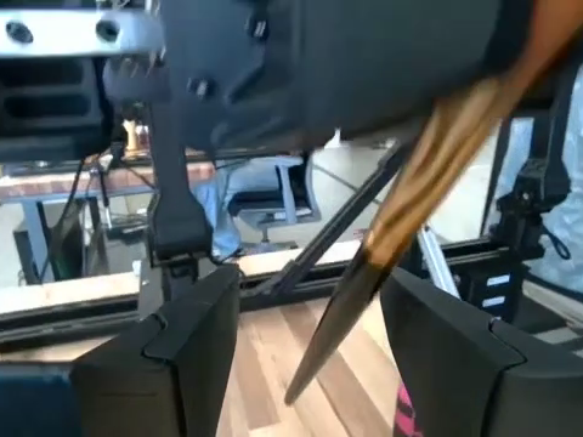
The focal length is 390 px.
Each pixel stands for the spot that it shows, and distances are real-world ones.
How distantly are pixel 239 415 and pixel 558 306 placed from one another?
2.21 m

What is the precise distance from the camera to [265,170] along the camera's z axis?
87.35 inches

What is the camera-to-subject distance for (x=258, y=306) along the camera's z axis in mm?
576

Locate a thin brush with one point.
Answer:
(420, 208)

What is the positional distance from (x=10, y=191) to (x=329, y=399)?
4.677ft

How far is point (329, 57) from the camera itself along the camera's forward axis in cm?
6.1

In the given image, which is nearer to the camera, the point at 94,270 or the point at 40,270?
the point at 40,270

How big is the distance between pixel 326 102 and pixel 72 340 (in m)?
0.56

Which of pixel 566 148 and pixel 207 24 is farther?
pixel 566 148

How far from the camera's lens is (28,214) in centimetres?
139.8

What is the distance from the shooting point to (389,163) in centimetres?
57.3

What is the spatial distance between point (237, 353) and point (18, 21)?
0.45m

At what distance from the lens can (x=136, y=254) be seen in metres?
2.51

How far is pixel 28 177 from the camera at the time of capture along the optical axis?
1430 mm

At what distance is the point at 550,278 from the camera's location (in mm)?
2099

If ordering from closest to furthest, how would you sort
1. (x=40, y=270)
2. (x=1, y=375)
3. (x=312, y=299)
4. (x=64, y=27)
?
(x=1, y=375)
(x=64, y=27)
(x=312, y=299)
(x=40, y=270)

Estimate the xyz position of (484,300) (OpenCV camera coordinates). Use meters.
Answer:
(0.336, 0.144, 0.695)

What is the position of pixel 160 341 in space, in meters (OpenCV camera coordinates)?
(-0.022, 0.020, 0.064)
